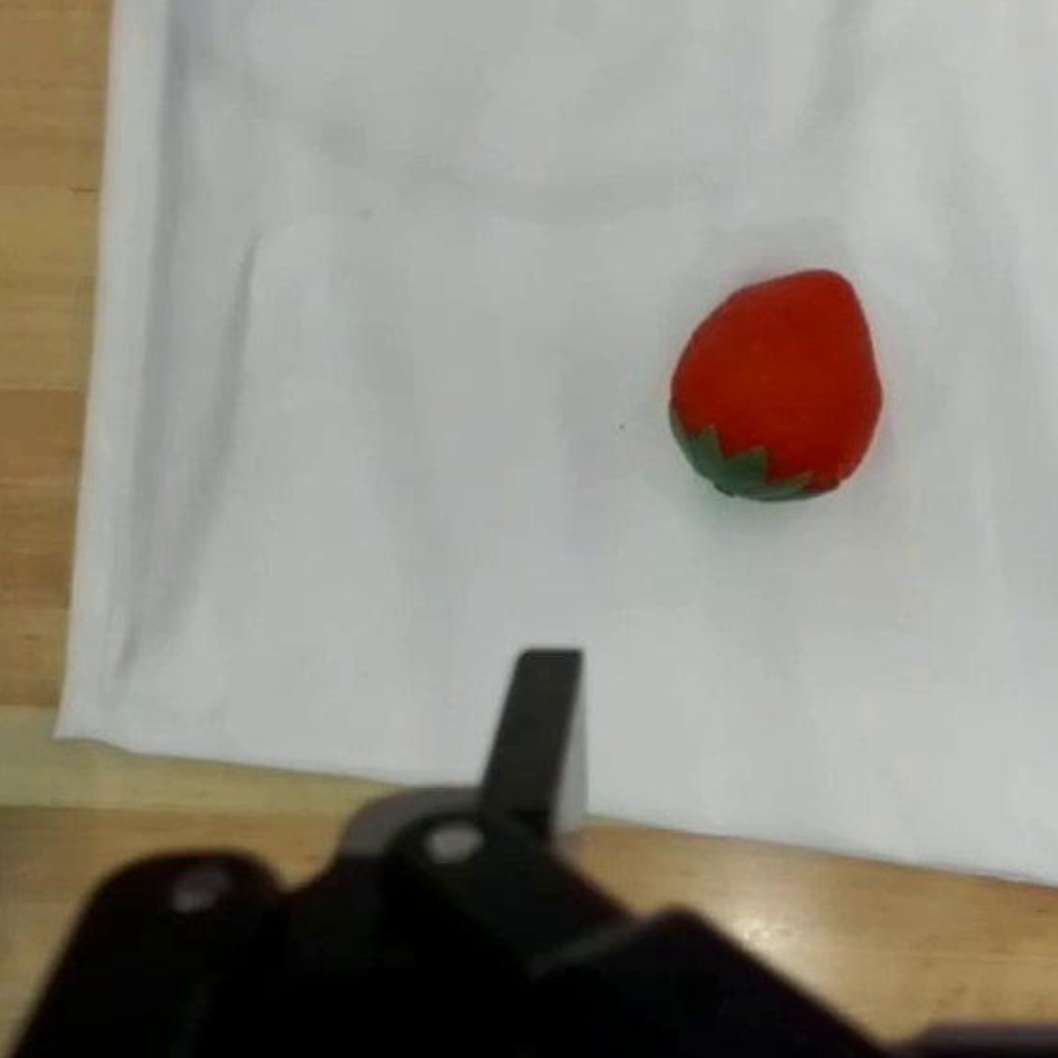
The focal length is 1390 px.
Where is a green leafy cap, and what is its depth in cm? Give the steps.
Position in the image: (739, 471)
Edges: (677, 442), (804, 496)
Size in the image = sqrt((804 - 677)^2 + (496 - 442)^2) = 138 px
Actual size ≈ 3.0 cm
Distance from the camera = focal length * actual size / size in the image = 1390 * 3.0 / 138 = 30.2 cm
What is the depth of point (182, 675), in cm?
33.8
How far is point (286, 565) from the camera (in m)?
0.333
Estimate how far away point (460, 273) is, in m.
0.317
